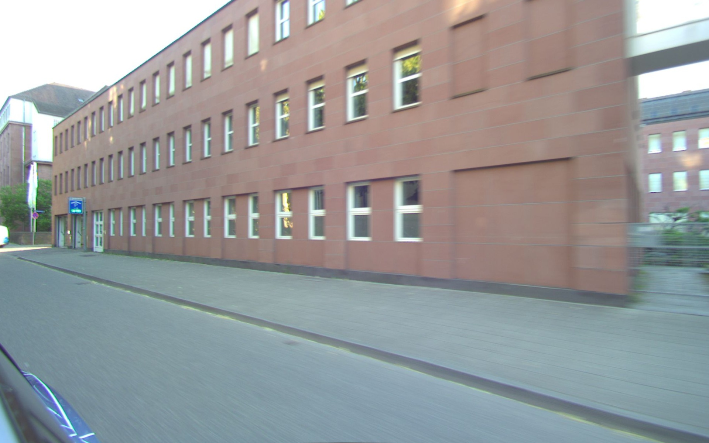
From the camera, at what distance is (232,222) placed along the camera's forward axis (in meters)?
13.8

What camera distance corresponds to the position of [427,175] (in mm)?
8168

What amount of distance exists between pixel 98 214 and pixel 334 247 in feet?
65.2

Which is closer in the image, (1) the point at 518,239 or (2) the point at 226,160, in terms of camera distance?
(1) the point at 518,239

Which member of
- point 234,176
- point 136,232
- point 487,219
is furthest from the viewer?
point 136,232

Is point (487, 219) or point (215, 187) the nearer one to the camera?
point (487, 219)

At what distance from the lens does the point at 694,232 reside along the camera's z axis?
5631mm

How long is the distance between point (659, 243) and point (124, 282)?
39.1 feet

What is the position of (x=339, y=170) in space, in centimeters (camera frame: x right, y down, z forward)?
(-26, -130, 979)

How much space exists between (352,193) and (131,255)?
1460 centimetres

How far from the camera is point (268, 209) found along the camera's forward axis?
11.7m

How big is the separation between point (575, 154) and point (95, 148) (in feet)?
84.4

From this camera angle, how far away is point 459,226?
7757 millimetres

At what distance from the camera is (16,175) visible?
4656 centimetres

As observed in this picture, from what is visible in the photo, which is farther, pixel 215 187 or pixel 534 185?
pixel 215 187

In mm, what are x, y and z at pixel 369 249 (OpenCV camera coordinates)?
(516, 713, 9257)

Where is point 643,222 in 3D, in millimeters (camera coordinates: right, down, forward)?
(4815, 41, 6027)

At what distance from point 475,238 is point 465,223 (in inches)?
14.4

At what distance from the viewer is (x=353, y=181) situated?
9485 millimetres

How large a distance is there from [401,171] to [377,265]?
7.60 ft

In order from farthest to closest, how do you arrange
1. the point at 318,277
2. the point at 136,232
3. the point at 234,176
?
the point at 136,232
the point at 234,176
the point at 318,277

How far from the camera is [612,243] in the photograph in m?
5.99

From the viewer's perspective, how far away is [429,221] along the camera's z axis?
810 centimetres
